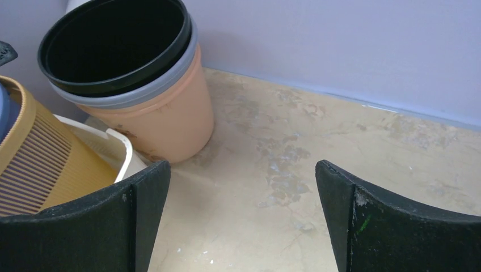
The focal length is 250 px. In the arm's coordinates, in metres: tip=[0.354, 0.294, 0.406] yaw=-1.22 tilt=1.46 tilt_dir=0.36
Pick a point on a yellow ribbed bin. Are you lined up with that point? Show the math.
Yellow ribbed bin: at (33, 152)
Going straight down, the gripper lands at: (263, 253)
Offset right in the image ≈ -0.290 m
Offset up in the image ≈ 0.092 m
Image right, in the arm's axes = (cos(yaw), sin(yaw)) = (cos(-1.22), sin(-1.22)) = (0.344, -0.939)
Image up, in the arm's axes = (-sin(yaw), cos(yaw)) = (0.939, 0.344)
Move = offset right × image right + offset up × image up = -0.290 × (0.344, -0.939) + 0.092 × (0.939, 0.344) = (-0.013, 0.304) m
Target = tip + move = (0.354, 0.294) + (-0.013, 0.304) = (0.341, 0.598) m
Length of the move = √((-0.013)² + 0.304²) = 0.304 m
Lined up (within 0.02 m)? 0.304 ≥ 0.02, so no
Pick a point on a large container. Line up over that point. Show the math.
Large container: at (169, 119)
Going straight down, the gripper lands at: (263, 253)
Offset right in the image ≈ -0.145 m
Offset up in the image ≈ 0.191 m
Image right, in the arm's axes = (cos(yaw), sin(yaw)) = (cos(-1.22), sin(-1.22)) = (0.344, -0.939)
Image up, in the arm's axes = (-sin(yaw), cos(yaw)) = (0.939, 0.344)
Move = offset right × image right + offset up × image up = -0.145 × (0.344, -0.939) + 0.191 × (0.939, 0.344) = (0.129, 0.202) m
Target = tip + move = (0.354, 0.294) + (0.129, 0.202) = (0.483, 0.496) m
Length of the move = √(0.129² + 0.202²) = 0.240 m
Lined up before the move (within 0.02 m)? 0.240 ≥ 0.02, so no
